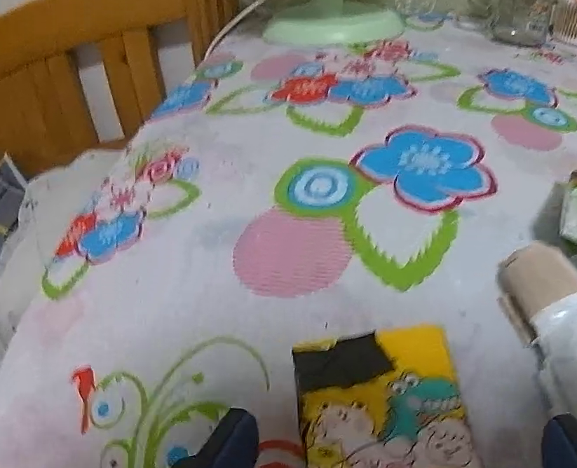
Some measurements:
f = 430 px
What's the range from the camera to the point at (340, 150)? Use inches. 10.5 in
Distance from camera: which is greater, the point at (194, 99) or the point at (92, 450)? the point at (194, 99)
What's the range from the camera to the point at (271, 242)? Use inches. 8.2 in
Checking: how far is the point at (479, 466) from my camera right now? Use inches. 3.8 in
